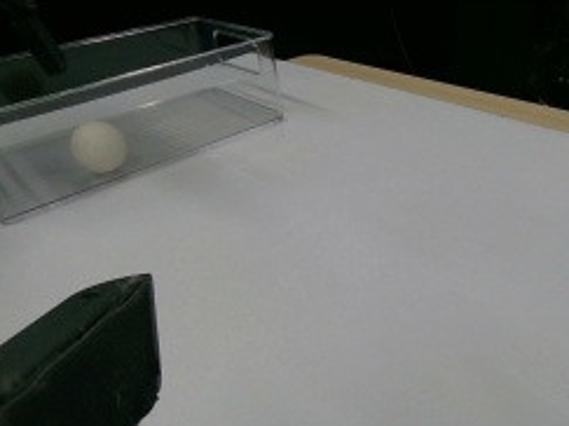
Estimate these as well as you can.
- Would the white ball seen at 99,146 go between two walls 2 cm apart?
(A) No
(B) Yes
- A
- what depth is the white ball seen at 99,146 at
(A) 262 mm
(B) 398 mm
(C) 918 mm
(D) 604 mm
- B
